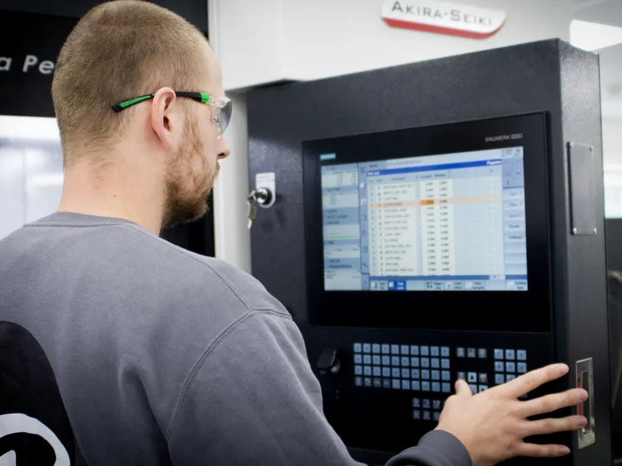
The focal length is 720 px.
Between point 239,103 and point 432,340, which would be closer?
point 432,340

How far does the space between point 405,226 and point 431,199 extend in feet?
0.24

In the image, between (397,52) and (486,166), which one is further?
(397,52)

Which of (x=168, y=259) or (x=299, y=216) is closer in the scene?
(x=168, y=259)

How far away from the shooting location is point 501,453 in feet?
3.46

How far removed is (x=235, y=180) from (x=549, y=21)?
88cm

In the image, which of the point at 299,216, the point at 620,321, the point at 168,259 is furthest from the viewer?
the point at 620,321

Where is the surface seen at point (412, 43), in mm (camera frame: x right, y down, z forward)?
(226, -425, 1597)

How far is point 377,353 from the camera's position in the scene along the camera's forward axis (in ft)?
4.56

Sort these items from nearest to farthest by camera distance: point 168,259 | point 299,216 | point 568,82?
point 168,259
point 568,82
point 299,216

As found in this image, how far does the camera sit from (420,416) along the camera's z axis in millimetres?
1342

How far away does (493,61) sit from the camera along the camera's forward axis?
4.14 feet

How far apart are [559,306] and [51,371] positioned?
0.82 metres

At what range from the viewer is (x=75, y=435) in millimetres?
747

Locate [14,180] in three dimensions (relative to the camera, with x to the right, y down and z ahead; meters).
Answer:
(-0.62, -0.11, 1.49)

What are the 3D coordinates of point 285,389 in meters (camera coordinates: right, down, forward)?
(-0.03, 0.16, 0.73)

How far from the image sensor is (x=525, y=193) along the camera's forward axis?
1216 mm

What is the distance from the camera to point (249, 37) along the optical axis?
5.09ft

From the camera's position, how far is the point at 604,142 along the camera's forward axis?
21.0 ft

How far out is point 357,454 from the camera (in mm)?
1431

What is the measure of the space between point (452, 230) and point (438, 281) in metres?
0.10

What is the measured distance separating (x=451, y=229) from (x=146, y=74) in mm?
653

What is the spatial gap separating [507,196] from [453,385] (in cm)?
36
